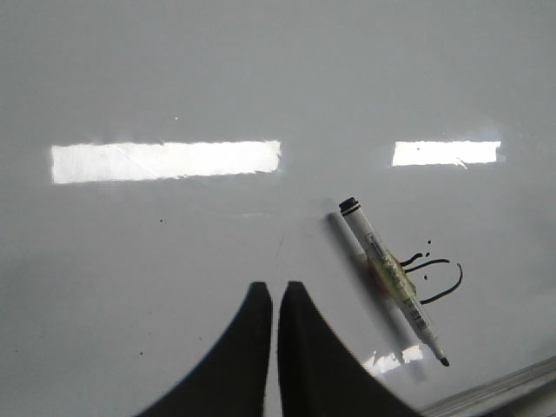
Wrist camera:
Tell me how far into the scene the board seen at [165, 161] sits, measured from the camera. Its depth is about 26.7 centimetres.
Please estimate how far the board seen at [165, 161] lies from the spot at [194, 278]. Estimated: 7.4 centimetres.
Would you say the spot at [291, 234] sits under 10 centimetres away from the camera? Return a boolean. false
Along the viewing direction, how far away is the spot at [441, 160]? Depth: 40.8 centimetres.
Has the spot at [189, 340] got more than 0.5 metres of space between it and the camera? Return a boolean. false
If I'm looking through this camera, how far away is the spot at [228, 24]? The depth is 32.5 centimetres.
